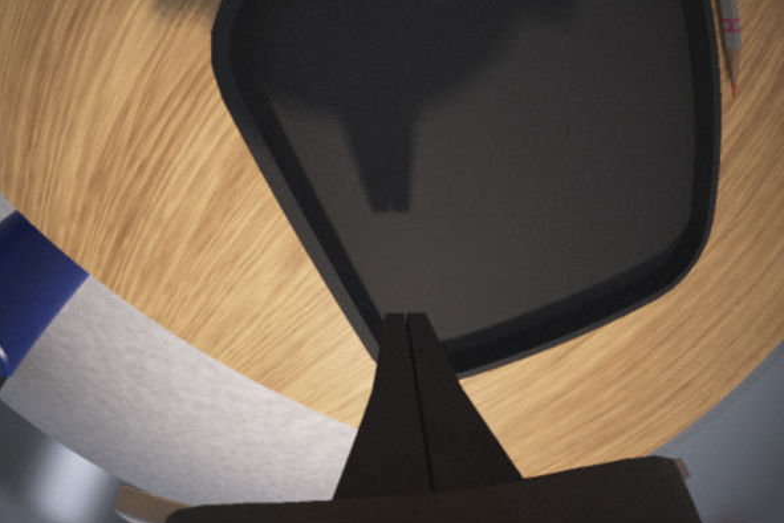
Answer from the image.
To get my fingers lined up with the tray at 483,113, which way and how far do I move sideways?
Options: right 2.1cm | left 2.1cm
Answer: right 2.1cm
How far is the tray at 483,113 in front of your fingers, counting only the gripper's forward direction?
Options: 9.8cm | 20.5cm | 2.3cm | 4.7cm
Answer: 2.3cm
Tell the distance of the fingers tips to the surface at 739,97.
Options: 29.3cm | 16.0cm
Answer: 16.0cm
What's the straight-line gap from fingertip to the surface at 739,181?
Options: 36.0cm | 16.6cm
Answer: 16.6cm
